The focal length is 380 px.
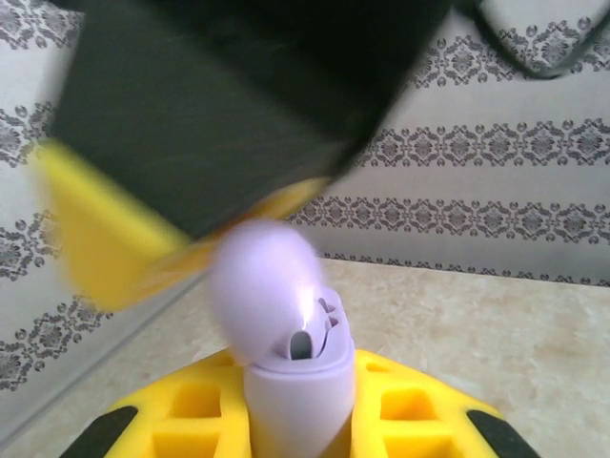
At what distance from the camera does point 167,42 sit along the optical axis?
0.064 meters

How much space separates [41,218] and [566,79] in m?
0.760

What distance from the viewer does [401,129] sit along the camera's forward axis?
2.156 feet

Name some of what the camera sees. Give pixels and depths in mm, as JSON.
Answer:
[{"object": "purple charging case", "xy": [294, 386], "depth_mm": 60}]

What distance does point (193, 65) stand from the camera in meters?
0.065

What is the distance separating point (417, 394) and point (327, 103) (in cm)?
5.7

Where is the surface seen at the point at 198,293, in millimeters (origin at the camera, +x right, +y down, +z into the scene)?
(-189, 116, 710)

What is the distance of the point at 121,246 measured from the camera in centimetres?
6.8

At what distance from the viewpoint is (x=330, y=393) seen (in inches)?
2.40

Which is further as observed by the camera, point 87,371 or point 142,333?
point 142,333

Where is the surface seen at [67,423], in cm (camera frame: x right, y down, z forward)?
(-29.5, 24.3, 47.2)

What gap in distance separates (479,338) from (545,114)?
347mm

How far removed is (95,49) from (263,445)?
0.074 m

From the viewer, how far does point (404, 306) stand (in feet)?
1.930

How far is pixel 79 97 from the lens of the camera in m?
0.064

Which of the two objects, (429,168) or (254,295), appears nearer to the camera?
(254,295)

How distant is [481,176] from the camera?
633 mm

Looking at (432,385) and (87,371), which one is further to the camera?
(87,371)
